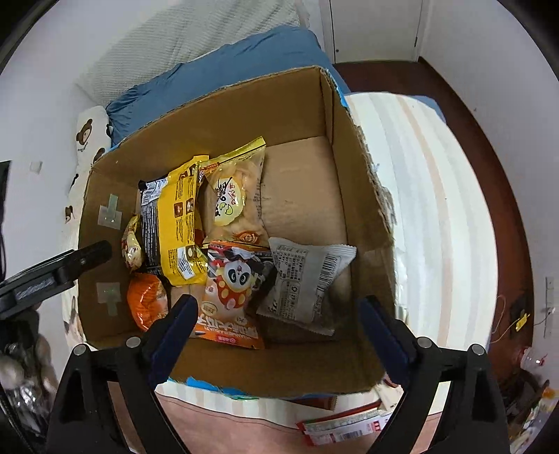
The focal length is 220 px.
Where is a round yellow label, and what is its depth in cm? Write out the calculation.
Position in the image: (234, 203)
Endpoints: (228, 177), (229, 224)
Size in pixels = sqrt((229 - 228)**2 + (224 - 177)**2) = 47 px
True size ~ 4.8 cm
Distance = focal length * true size / size in pixels = 220 * 4.8 / 47 = 22.5 cm
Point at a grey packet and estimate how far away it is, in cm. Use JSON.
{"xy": [307, 283], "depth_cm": 18.8}
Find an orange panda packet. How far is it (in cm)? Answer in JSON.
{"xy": [234, 290], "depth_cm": 20.9}
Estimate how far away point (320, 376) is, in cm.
12.7
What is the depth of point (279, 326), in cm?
22.1
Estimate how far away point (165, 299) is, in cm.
24.9
